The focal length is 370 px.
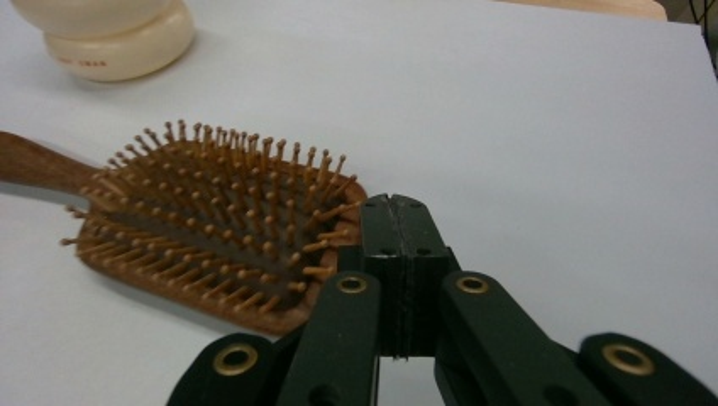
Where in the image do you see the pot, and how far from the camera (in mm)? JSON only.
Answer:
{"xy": [109, 32], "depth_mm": 239}

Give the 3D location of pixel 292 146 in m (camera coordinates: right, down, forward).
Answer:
(-0.039, -0.033, 0.218)

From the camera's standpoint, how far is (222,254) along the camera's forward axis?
0.498ft

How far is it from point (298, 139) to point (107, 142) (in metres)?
0.121

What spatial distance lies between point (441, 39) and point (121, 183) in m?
0.241

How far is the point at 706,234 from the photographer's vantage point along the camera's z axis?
6.69 inches

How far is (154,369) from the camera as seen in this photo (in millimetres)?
144

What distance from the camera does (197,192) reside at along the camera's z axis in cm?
16.6

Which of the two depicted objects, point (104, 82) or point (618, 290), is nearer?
point (618, 290)

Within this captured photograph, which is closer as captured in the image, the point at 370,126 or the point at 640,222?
the point at 640,222

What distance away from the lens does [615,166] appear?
19.7 centimetres

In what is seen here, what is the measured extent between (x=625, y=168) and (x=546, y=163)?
4.1 cm

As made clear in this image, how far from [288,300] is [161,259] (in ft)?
0.206

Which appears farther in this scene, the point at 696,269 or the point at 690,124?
the point at 690,124

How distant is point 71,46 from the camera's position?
24.3 cm

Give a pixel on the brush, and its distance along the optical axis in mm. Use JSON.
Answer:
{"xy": [204, 224], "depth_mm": 159}

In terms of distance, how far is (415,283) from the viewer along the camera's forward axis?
2.96 inches

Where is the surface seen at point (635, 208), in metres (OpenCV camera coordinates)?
(0.137, 0.003, 0.180)

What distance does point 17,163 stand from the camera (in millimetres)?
198
